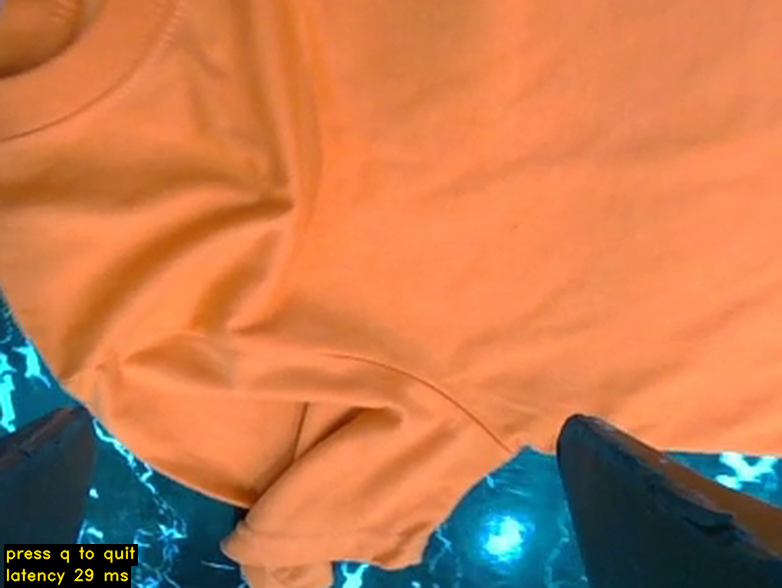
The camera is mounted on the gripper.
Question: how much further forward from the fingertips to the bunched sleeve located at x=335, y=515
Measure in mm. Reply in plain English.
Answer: 88 millimetres in the pointing direction.

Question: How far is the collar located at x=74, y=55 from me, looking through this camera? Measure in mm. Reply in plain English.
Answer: The depth is 274 millimetres.

